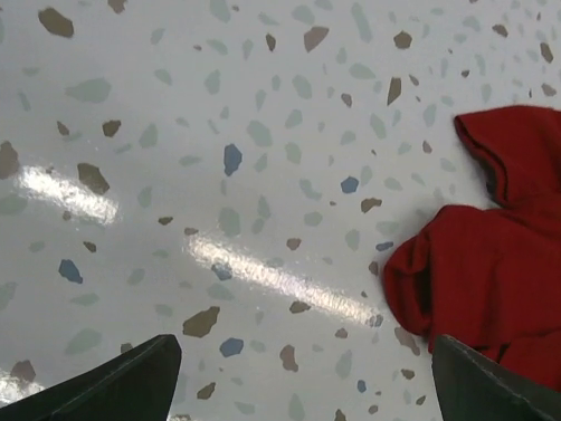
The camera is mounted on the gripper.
Estimate the left/right move needed to align the gripper with the red cloth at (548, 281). (in centimetres) Answer in JSON. Positive means right. Answer: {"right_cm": 18.9}
What's the remaining forward stroke to the red cloth? (in centimetres) Answer in JSON. Answer: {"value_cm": 14.7}
